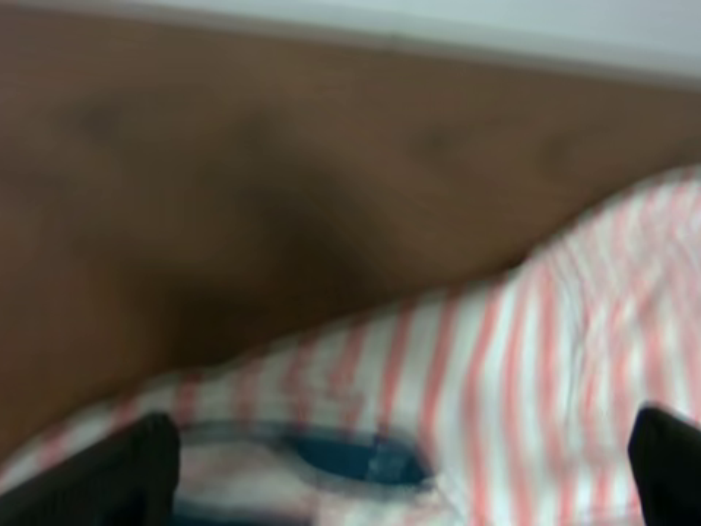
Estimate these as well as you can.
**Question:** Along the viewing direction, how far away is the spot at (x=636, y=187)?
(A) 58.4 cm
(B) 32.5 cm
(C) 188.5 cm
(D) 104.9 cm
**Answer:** (B)

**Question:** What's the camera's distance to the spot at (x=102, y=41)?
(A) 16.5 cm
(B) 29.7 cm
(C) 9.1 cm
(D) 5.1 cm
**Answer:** (B)

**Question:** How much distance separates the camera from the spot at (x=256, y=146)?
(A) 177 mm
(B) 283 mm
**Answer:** (B)

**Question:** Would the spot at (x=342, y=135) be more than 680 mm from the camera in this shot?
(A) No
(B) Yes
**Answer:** (A)

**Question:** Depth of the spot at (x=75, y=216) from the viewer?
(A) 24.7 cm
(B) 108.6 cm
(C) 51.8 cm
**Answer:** (A)

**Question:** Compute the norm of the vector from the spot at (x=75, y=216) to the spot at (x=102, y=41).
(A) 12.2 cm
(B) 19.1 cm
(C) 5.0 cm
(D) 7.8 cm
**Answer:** (A)

